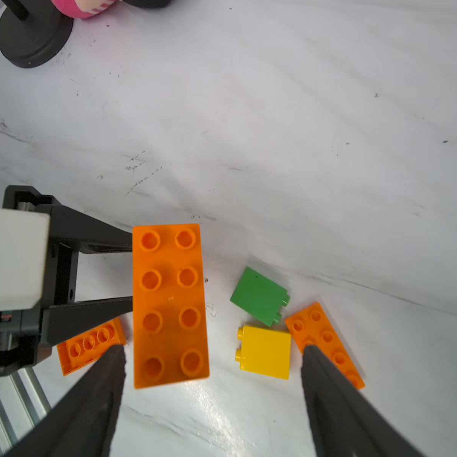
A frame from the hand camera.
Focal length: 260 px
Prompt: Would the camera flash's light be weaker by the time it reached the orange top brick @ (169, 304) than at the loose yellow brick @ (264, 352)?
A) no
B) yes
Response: A

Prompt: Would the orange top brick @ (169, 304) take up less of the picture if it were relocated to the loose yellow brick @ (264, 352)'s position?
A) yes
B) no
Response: A

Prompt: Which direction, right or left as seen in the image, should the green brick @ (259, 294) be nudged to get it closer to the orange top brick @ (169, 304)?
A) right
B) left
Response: B

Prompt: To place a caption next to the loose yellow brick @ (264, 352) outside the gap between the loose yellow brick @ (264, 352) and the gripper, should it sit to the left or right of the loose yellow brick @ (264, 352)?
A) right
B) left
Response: A

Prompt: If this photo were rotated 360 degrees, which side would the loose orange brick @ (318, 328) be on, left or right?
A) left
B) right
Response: B

